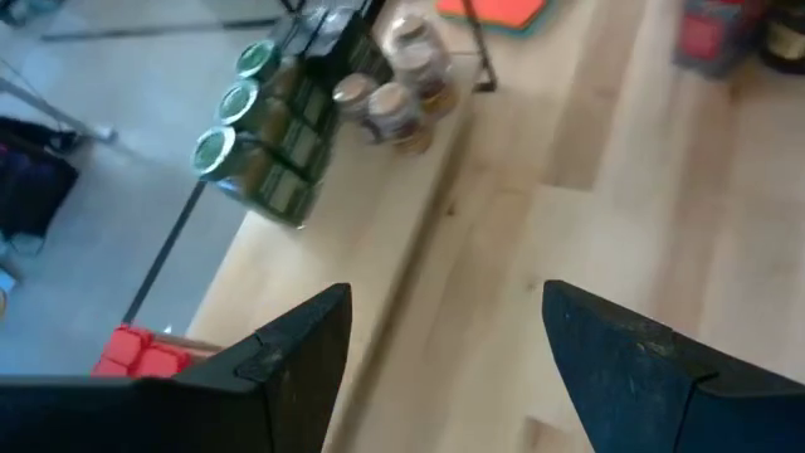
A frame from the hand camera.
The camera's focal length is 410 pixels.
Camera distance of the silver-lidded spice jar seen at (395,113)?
0.321 metres
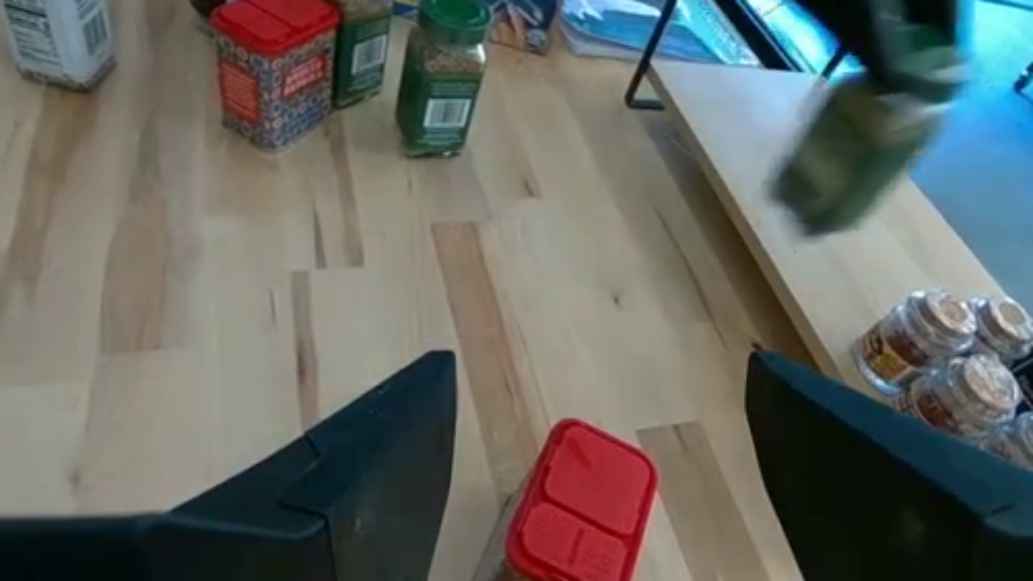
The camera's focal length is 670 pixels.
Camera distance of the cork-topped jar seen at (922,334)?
0.359 metres
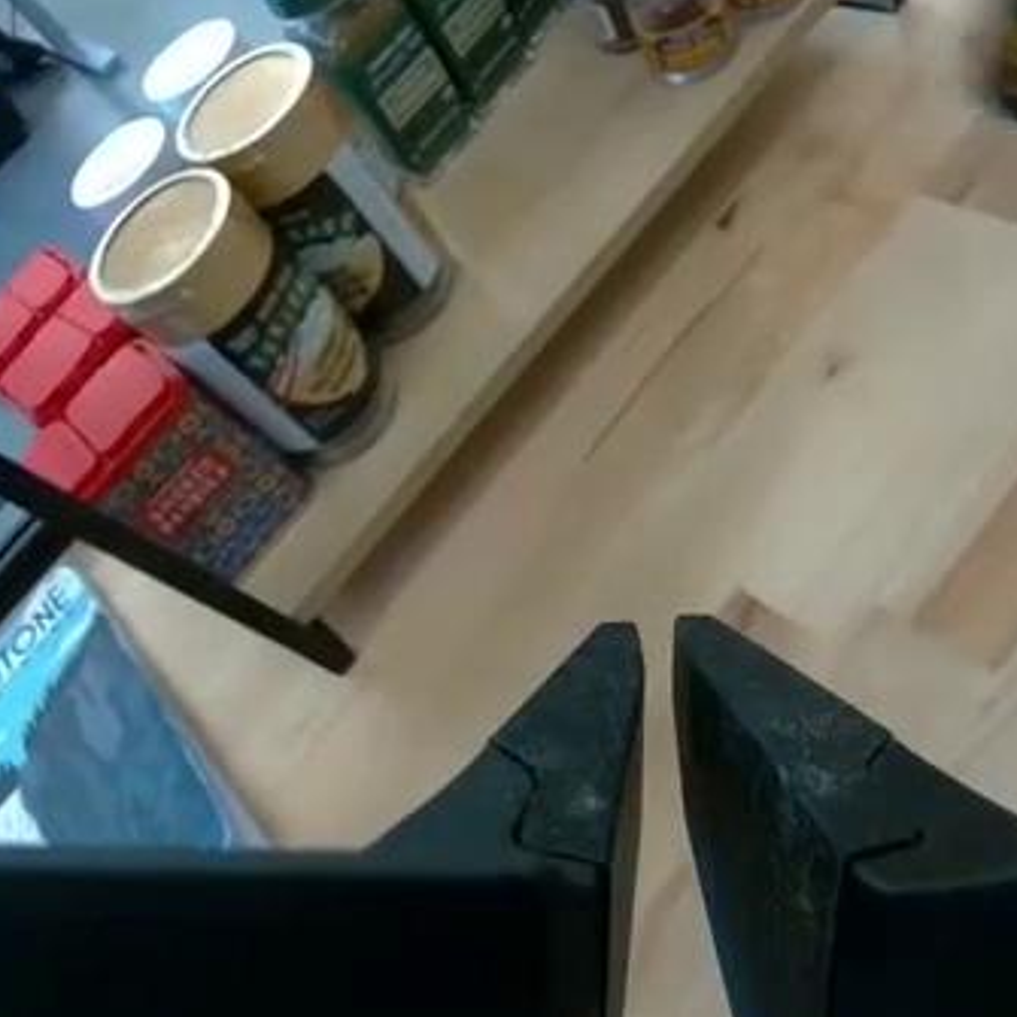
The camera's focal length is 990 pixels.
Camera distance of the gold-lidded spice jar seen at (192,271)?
0.314 metres
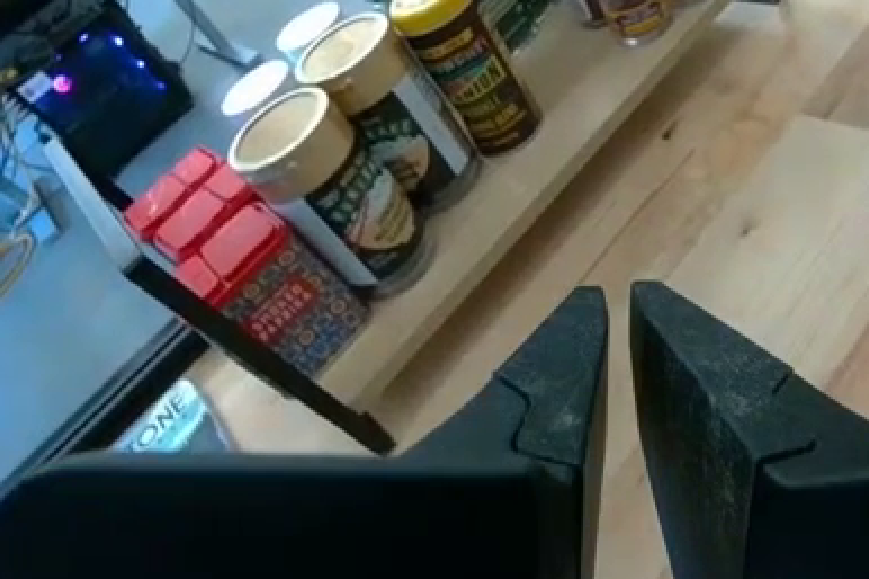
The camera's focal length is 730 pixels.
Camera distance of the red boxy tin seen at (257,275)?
0.357 metres
